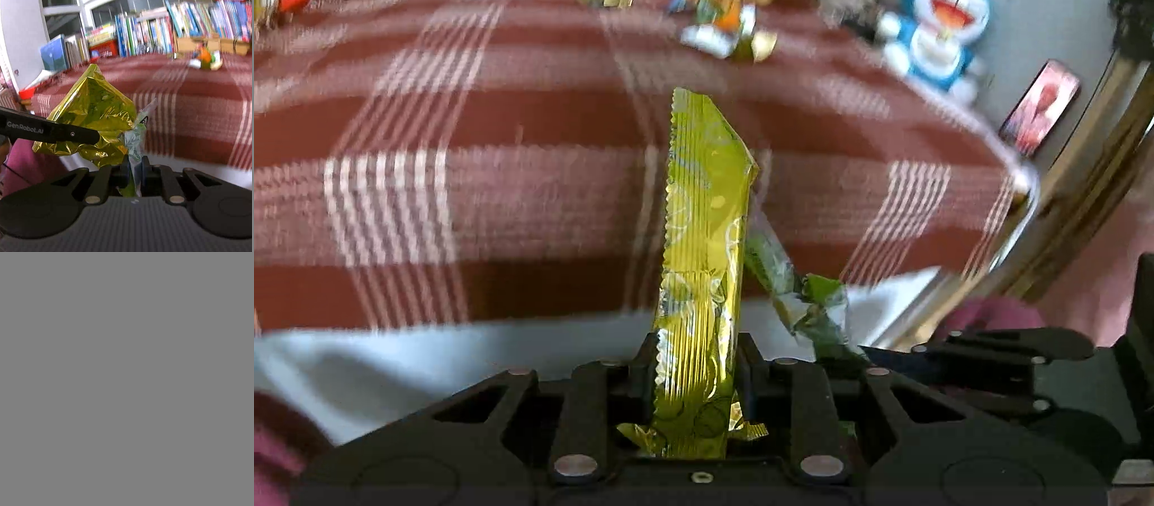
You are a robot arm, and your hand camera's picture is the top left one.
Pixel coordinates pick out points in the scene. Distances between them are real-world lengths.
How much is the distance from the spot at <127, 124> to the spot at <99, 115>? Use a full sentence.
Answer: Measured in 3D, the distance from the spot at <127, 124> to the spot at <99, 115> is 0.034 meters.
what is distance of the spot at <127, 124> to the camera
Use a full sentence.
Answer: Seen from the camera, the spot at <127, 124> lies at a depth of 0.173 meters.
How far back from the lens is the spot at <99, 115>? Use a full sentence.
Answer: Relative to the camera, the spot at <99, 115> sits at a depth of 0.168 meters.
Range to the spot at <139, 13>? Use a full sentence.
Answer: The camera sees the spot at <139, 13> at a depth of 0.696 meters.
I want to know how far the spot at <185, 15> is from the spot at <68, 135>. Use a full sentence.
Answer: Going straight from the spot at <185, 15> to the spot at <68, 135> covers 0.858 meters.
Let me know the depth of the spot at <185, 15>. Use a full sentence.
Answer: The z-distance from the camera to the spot at <185, 15> is 0.582 meters.
